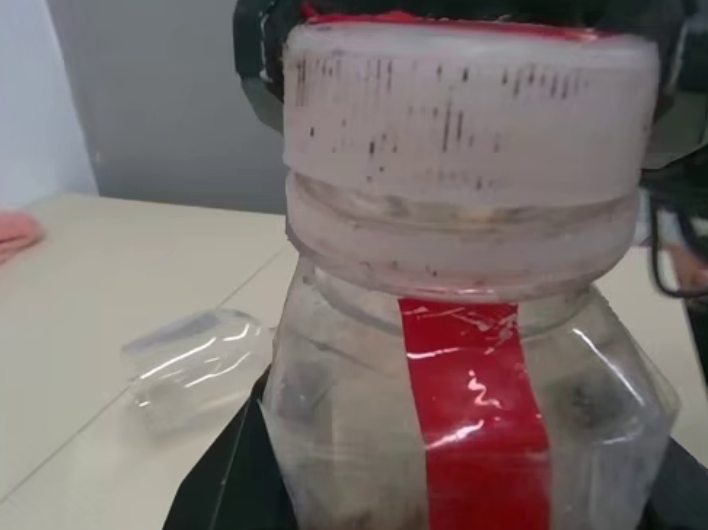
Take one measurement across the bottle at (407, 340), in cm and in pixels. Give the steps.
Actual size ≈ 4.1 cm
Edge pixels: (277, 340), (631, 340)
Size in the image = 631 − 277 = 354 px
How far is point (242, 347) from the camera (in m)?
0.414
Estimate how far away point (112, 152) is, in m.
0.823
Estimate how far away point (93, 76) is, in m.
0.766
